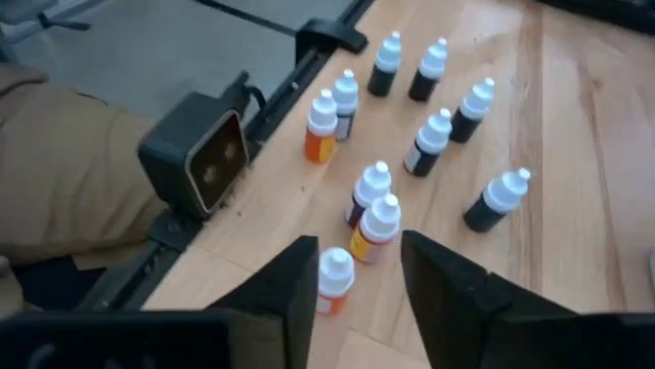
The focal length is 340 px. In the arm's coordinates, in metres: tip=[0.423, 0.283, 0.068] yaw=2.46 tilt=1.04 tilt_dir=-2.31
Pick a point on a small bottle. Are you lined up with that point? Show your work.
Small bottle: pixel (498, 201)
Spot straight below the gripper: (348, 284)
Gap right in the image ≈ 0.084 m
Gap up in the image ≈ 0.052 m
Image right, in the arm's axes = (cos(yaw), sin(yaw)) = (cos(2.46), sin(2.46)) = (-0.777, 0.630)
Image up, in the arm's axes = (-sin(yaw), cos(yaw)) = (-0.630, -0.777)
Move = gap right × image right + gap up × image up = 0.084 × (-0.777, 0.630) + 0.052 × (-0.630, -0.777) = (-0.098, 0.013) m
Goal = tip + move = (0.423, 0.283) + (-0.098, 0.013) = (0.325, 0.296) m
Length of the move = √((-0.098)² + 0.013²) = 0.099 m
Lined up (within 0.02 m)? 0.099 ≥ 0.02, so no
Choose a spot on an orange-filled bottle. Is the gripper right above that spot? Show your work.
Orange-filled bottle: pixel (321, 119)
Spot straight below the gripper: (348, 284)
Gap right in the image ≈ -0.013 m
Gap up in the image ≈ 0.094 m
Image right, in the arm's axes = (cos(yaw), sin(yaw)) = (cos(2.46), sin(2.46)) = (-0.777, 0.630)
Image up, in the arm's axes = (-sin(yaw), cos(yaw)) = (-0.630, -0.777)
Move = gap right × image right + gap up × image up = -0.013 × (-0.777, 0.630) + 0.094 × (-0.630, -0.777) = (-0.049, -0.081) m
Goal = tip + move = (0.423, 0.283) + (-0.049, -0.081) = (0.374, 0.202) m
Length of the move = √((-0.049)² + (-0.081)²) = 0.095 m
Lined up (within 0.02 m)? 0.095 ≥ 0.02, so no
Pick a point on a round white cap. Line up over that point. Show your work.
Round white cap: pixel (476, 103)
Spot straight below the gripper: (348, 284)
Gap right in the image ≈ 0.089 m
Gap up in the image ≈ 0.125 m
Image right, in the arm's axes = (cos(yaw), sin(yaw)) = (cos(2.46), sin(2.46)) = (-0.777, 0.630)
Image up, in the arm's axes = (-sin(yaw), cos(yaw)) = (-0.630, -0.777)
Move = gap right × image right + gap up × image up = 0.089 × (-0.777, 0.630) + 0.125 × (-0.630, -0.777) = (-0.148, -0.041) m
Goal = tip + move = (0.423, 0.283) + (-0.148, -0.041) = (0.275, 0.242) m
Length of the move = √((-0.148)² + (-0.041)²) = 0.154 m
Lined up before the move (within 0.02 m)? 0.154 ≥ 0.02, so no
